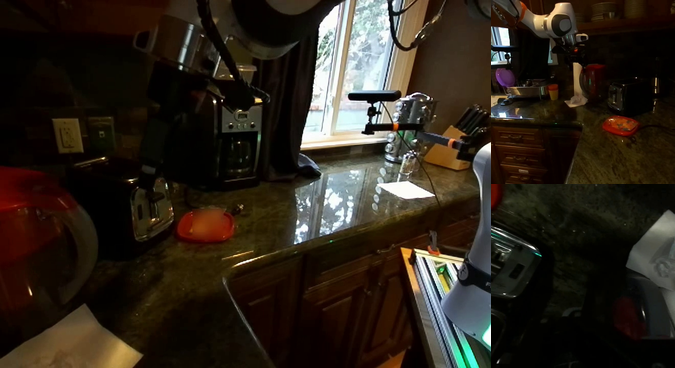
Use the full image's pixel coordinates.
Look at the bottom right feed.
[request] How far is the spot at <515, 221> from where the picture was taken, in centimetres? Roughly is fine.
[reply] 39 cm
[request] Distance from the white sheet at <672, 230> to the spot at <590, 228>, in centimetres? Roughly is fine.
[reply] 17 cm
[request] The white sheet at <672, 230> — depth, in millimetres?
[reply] 374 mm
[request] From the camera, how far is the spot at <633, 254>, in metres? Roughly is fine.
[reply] 0.41 m
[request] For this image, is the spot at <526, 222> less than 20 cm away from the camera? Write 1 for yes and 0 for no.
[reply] 0
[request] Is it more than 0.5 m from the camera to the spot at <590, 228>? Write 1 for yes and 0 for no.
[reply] 0
